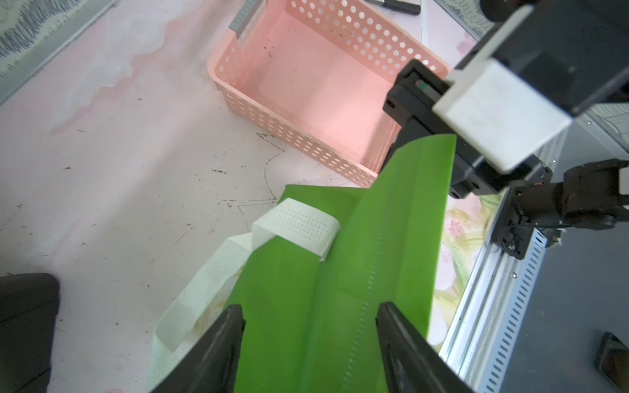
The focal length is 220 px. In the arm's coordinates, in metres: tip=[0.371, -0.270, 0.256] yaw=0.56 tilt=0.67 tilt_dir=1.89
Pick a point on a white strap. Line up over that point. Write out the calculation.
White strap: pixel (293, 220)
Where the gripper would land: (280, 257)
Error right in the picture ≈ -0.003 m
Error up in the picture ≈ 0.041 m
Picture right, in the arm's axes = (cos(yaw), sin(yaw)) = (cos(0.56), sin(0.56)) = (0.847, 0.531)
Picture up, in the arm's axes = (-sin(yaw), cos(yaw)) = (-0.531, 0.847)
Move = error right × picture right + error up × picture up = -0.003 × (0.847, 0.531) + 0.041 × (-0.531, 0.847) = (-0.024, 0.033) m
Target = tip + move = (0.371, -0.270) + (-0.024, 0.033) = (0.347, -0.237) m
Length of the move = √((-0.024)² + 0.033²) = 0.041 m
Lined up before the move (within 0.02 m)? 0.041 ≥ 0.02, so no
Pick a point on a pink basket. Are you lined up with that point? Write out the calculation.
Pink basket: pixel (304, 77)
Where the gripper would land: (280, 257)
Error right in the picture ≈ 0.033 m
Error up in the picture ≈ 0.274 m
Picture right, in the arm's axes = (cos(yaw), sin(yaw)) = (cos(0.56), sin(0.56)) = (0.847, 0.531)
Picture up, in the arm's axes = (-sin(yaw), cos(yaw)) = (-0.531, 0.847)
Move = error right × picture right + error up × picture up = 0.033 × (0.847, 0.531) + 0.274 × (-0.531, 0.847) = (-0.118, 0.250) m
Target = tip + move = (0.371, -0.270) + (-0.118, 0.250) = (0.253, -0.020) m
Length of the move = √((-0.118)² + 0.250²) = 0.276 m
Lined up (within 0.02 m)? 0.276 ≥ 0.02, so no
